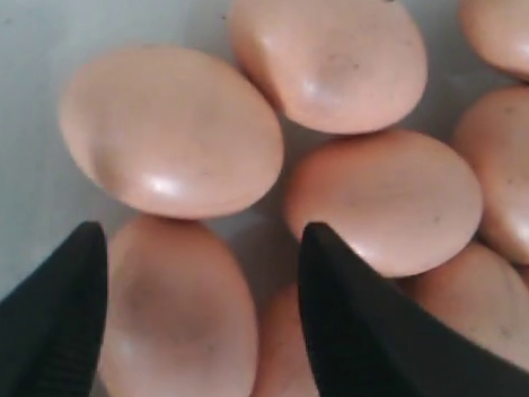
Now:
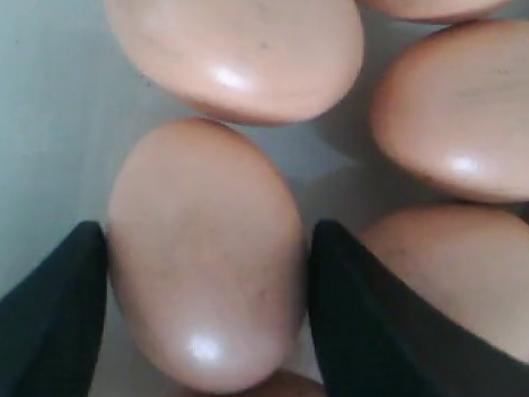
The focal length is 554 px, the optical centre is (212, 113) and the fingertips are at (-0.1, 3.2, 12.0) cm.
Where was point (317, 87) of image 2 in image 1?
[246, 192]
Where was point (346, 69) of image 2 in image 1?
[270, 175]
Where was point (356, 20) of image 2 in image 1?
[278, 133]
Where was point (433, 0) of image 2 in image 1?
[338, 122]
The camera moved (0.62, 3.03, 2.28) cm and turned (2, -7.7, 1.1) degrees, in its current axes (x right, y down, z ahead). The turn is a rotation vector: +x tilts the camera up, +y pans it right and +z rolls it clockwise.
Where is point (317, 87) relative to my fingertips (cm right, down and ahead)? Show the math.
In image 1: (246, 192)
Lens distortion: small
With the camera's turn undone = (246, 192) rotated by (-2, 7.7, -1.1) degrees = (324, 212)
Shift in y = 212 - 87 = 125 px
Pixels from centre = 212 - 113 = 99 px
Depth = (focal length * move down - pixels from centre * move ahead) / shift = (554 * 3.03 - 99 * 2.28) / 125 = (1678.62 - 225.72) / 125 = 1452.9 / 125 = 11.6 cm
Right of the camera = (x - centre x) * depth / focal length = (317 - 212) * 11.6 / 554 = 2.2 cm
Down from the camera = (y - centre y) * depth / focal length = (87 - 113) * 11.6 / 554 = -0.5 cm
From the fingertips = (right, down, depth) - fingertips = (2.2, -0.5, 11.6) - (-0.1, 3.2, 12.0) = (2.3, -3.7, -0.4) cm
Between the fingers? no
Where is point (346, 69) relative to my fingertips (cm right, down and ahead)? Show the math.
In image 1: (270, 175)
Lens distortion: small
With the camera's turn undone = (270, 175) rotated by (-2, 7.7, -1.1) degrees = (349, 195)
Shift in y = 195 - 69 = 126 px
Pixels from centre = 195 - 113 = 82 px
Depth = (focal length * move down - pixels from centre * move ahead) / shift = (554 * 3.03 - 82 * 2.28) / 126 = (1678.62 - 186.96) / 126 = 1491.66 / 126 = 11.8 cm
Right of the camera = (x - centre x) * depth / focal length = (346 - 212) * 11.8 / 554 = 2.9 cm
Down from the camera = (y - centre y) * depth / focal length = (69 - 113) * 11.8 / 554 = -0.9 cm
From the fingertips = (right, down, depth) - fingertips = (2.9, -0.9, 11.8) - (-0.1, 3.2, 12.0) = (3.0, -4.1, -0.2) cm
Between the fingers? no
